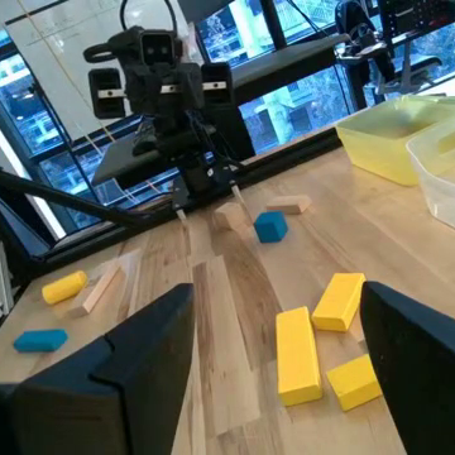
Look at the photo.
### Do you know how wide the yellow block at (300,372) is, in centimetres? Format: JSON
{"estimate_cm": 3.0}

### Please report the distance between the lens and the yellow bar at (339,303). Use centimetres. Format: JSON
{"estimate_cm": 34.9}

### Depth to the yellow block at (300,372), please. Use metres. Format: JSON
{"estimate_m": 0.299}

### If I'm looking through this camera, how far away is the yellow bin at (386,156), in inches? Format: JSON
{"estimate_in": 21.7}

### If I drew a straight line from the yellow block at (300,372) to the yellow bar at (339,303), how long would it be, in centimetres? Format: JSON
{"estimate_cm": 7.6}

